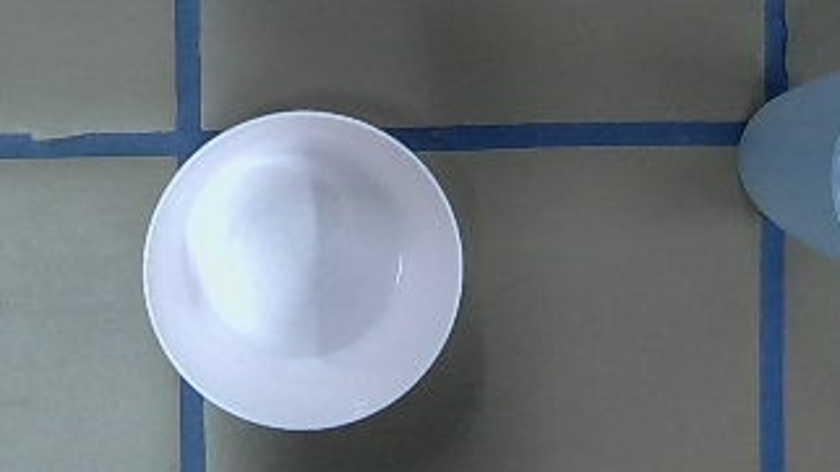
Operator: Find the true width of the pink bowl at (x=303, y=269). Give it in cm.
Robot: 12.2 cm wide.
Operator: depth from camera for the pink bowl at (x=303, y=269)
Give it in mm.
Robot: 491 mm, roughly.
